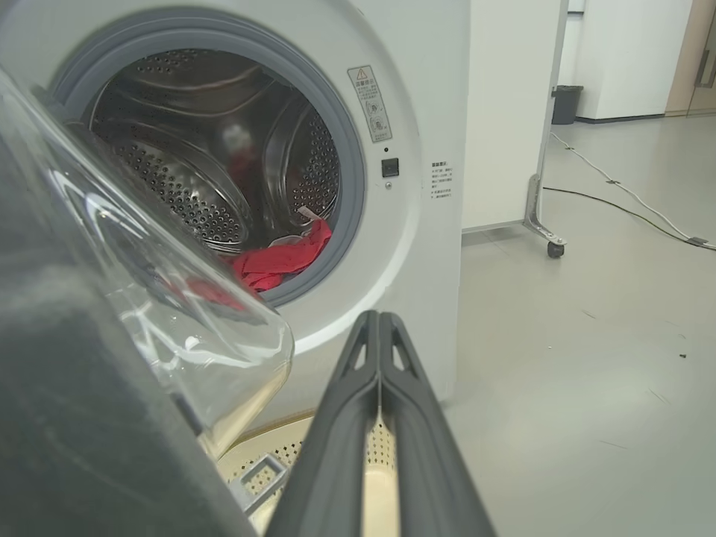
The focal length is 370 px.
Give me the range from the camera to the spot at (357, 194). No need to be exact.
0.43m

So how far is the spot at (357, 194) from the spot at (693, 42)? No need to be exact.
3.82m

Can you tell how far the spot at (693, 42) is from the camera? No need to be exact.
2.62m

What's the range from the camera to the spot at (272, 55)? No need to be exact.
0.35m

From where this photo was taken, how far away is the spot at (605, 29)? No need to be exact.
2.46m

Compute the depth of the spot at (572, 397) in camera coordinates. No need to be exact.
0.64m

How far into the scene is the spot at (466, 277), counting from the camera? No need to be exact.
1.04m

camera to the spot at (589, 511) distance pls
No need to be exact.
0.47m

